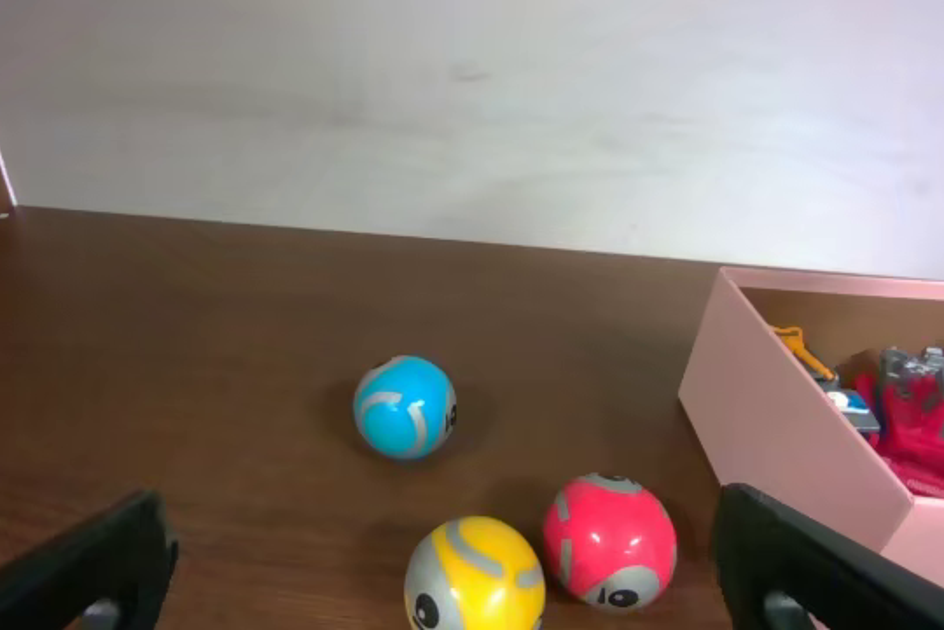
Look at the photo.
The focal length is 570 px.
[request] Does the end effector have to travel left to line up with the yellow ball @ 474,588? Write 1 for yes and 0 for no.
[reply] 0
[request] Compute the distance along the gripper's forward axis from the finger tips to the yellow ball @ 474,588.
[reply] 7.9 centimetres
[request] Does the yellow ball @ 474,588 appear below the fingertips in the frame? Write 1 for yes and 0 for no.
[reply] 1
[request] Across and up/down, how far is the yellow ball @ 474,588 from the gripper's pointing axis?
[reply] right: 1.1 centimetres and down: 11.8 centimetres
